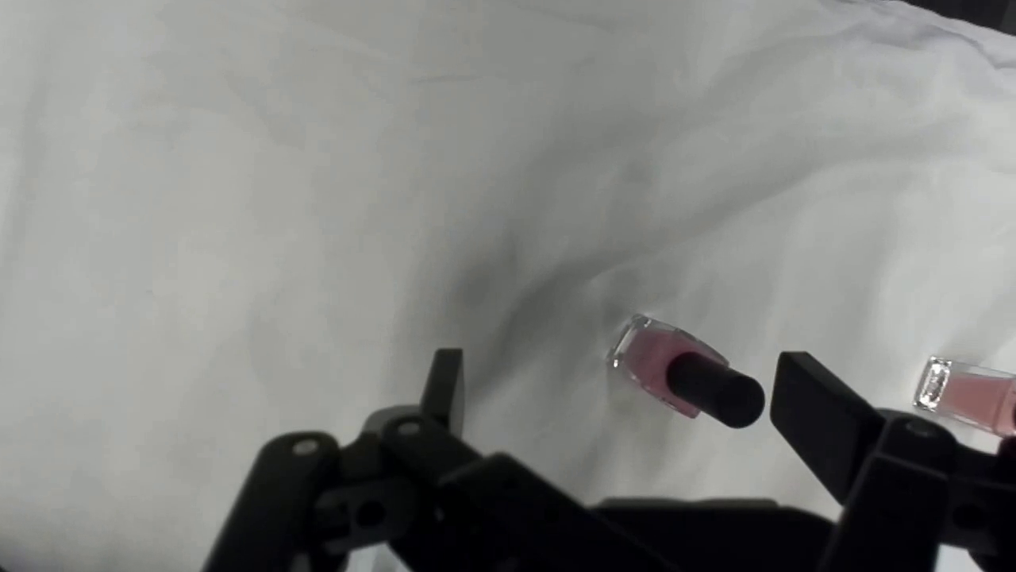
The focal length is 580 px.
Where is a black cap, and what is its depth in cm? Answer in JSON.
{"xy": [720, 391], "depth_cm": 18.7}
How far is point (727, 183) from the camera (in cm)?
25.8
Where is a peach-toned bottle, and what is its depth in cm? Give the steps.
Position in the image: (971, 396)
Edge pixels: (962, 422), (978, 366)
Size in the image = √((978 − 962)² + (422 − 366)²) = 58 px
Physical size ≈ 2.7 cm
Distance from the camera = focal length × physical size / size in the image = 580 × 2.7 / 58 = 27.0 cm
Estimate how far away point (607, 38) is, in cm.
24.5
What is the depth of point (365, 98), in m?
0.23
